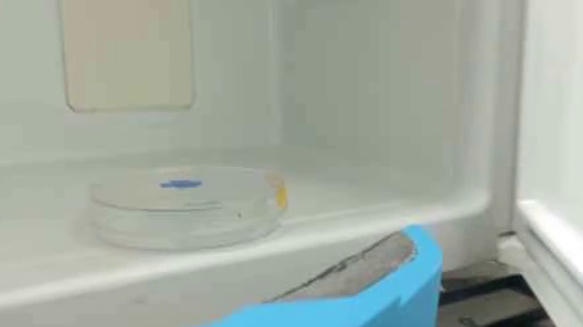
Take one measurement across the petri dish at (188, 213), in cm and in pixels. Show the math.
Real size ≈ 10.7 cm
Opposite edges: (91, 211), (286, 206)
Size in pixels = sqrt((286 - 91)^2 + (211 - 206)^2) = 195 px
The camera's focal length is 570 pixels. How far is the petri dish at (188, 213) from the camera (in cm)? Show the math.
Distance from the camera = focal length * real size / size in pixels = 570 * 10.7 / 195 = 31.3 cm
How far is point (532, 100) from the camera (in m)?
0.297
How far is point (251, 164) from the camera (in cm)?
47.8
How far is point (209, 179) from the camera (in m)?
0.417
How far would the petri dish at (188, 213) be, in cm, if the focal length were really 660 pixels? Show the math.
Distance from the camera = focal length * real size / size in pixels = 660 * 10.7 / 195 = 36.2 cm
